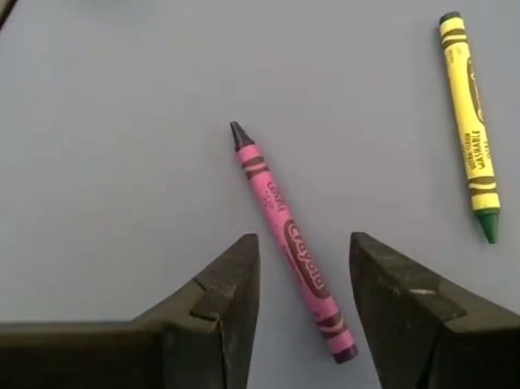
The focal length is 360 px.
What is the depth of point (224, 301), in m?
0.065
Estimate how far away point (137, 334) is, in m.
0.036
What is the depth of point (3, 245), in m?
0.133
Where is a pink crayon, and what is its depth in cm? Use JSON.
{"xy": [288, 236], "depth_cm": 12.7}
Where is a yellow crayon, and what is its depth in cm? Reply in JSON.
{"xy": [469, 124], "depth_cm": 13.2}
